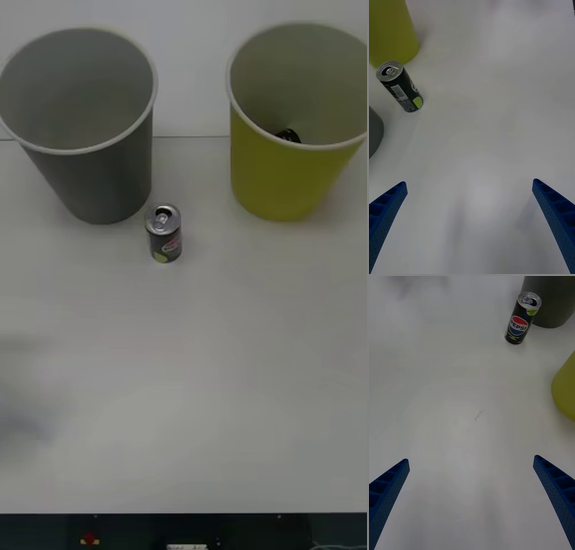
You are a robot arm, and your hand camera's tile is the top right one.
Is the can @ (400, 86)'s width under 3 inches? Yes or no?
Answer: yes
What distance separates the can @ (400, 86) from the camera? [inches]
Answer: 12.5
